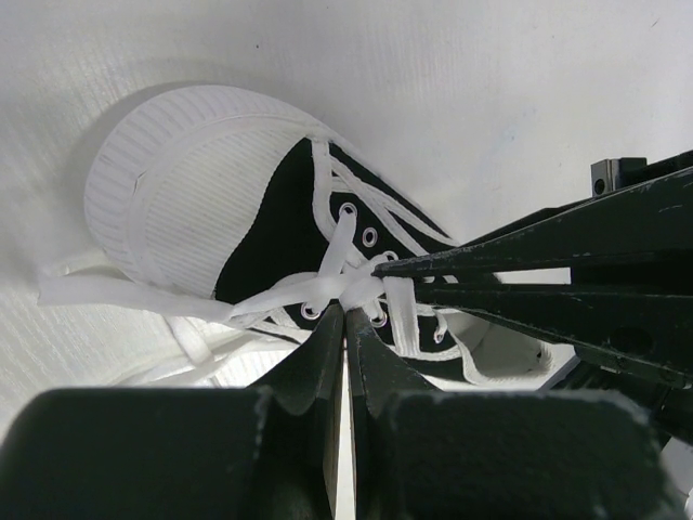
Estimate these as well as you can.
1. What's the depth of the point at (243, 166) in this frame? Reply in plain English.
147 millimetres, roughly.
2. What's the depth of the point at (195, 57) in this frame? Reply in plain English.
162 millimetres, roughly.
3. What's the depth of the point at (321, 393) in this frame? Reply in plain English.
76 millimetres, roughly.
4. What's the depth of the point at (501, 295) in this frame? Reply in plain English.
127 millimetres, roughly.
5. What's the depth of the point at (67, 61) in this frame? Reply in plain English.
139 millimetres, roughly.
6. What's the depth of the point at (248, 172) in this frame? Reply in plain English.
149 millimetres, roughly.
